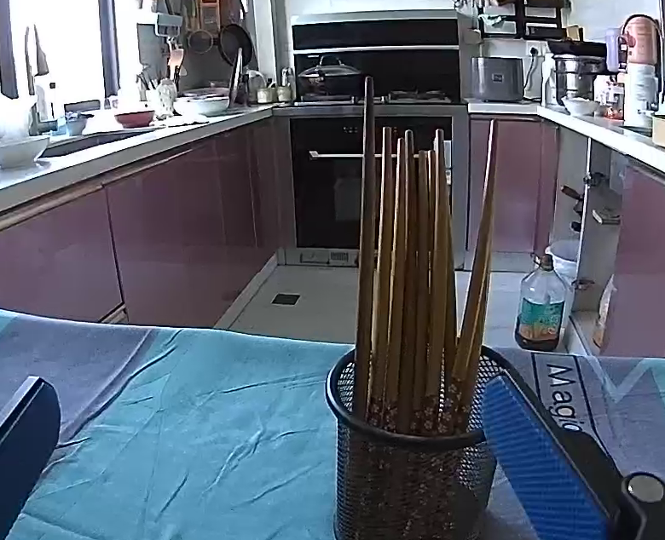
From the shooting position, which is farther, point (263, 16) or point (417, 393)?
point (263, 16)

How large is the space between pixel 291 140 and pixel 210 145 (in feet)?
2.342

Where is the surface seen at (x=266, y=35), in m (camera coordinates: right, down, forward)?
(-0.342, -1.287, 2.657)

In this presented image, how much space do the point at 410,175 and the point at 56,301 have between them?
897 millimetres

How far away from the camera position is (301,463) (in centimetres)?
30.8

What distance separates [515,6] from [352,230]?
148.8cm

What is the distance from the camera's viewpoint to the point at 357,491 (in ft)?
0.720

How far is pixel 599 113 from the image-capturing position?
1.683 metres

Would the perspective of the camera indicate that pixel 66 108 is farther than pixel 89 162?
Yes

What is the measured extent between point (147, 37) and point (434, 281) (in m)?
2.363

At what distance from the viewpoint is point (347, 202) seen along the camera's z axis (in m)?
2.438

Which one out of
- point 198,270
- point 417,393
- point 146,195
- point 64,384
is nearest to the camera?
point 417,393

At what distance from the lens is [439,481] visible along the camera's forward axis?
0.656 ft

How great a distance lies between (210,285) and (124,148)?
0.704 meters

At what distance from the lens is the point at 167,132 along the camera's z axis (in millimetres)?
1456

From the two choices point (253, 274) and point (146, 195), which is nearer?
point (146, 195)

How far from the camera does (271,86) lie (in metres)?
2.619

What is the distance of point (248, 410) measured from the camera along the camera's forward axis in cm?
35.7

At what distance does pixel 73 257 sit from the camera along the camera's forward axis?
99.4 cm

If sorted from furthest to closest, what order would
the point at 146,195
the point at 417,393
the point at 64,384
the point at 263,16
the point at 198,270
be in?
the point at 263,16 > the point at 198,270 > the point at 146,195 > the point at 64,384 > the point at 417,393

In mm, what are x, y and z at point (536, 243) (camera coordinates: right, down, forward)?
(962, -114, 2329)

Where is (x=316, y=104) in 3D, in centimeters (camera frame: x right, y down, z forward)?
(-6.4, -76.1, 233.1)

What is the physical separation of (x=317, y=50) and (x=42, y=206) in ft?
6.721
